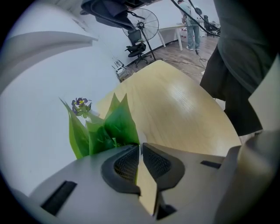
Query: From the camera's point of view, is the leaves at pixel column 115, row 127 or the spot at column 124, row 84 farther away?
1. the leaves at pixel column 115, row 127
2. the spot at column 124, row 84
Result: 2.
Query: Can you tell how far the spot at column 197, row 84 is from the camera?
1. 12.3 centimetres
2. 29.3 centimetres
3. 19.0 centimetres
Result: 3.
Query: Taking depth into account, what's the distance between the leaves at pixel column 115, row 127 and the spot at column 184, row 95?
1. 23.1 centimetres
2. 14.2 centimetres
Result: 1.
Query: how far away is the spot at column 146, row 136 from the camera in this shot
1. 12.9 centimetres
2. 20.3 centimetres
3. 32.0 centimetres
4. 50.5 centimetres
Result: 2.
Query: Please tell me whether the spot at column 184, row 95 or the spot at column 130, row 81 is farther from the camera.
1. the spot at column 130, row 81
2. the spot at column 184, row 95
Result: 1.
